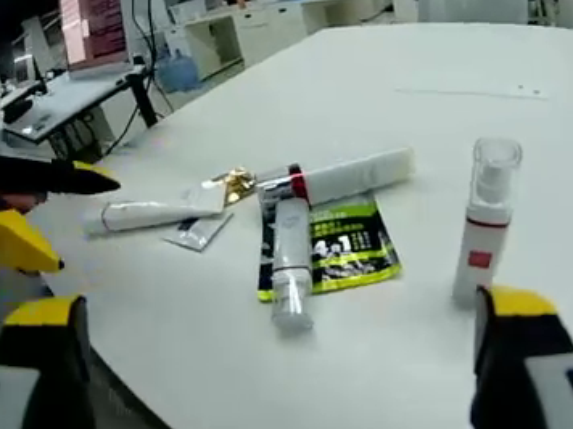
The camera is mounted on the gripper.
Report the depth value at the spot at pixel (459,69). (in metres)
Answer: approx. 0.544m
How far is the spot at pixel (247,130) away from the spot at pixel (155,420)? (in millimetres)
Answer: approx. 444mm
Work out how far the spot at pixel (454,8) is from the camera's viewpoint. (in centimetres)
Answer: approx. 92.5cm
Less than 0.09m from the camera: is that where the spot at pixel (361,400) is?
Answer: no
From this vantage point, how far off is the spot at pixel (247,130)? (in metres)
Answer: approx. 0.535m
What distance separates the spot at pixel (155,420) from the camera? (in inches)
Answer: approx. 7.9in
